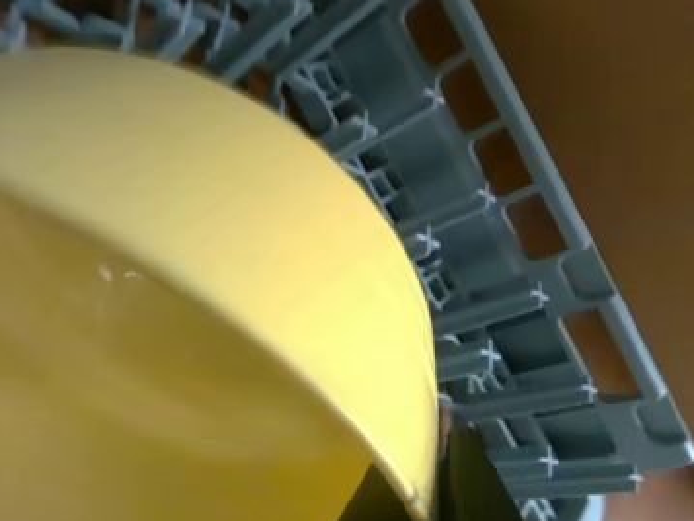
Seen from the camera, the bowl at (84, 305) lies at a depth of 0.14 metres.
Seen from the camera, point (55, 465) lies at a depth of 0.14 metres.
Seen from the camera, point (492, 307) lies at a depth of 0.33 metres.
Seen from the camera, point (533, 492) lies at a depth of 0.35 metres.
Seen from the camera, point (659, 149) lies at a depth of 0.39 metres.
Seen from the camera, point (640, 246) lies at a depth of 0.44 metres.
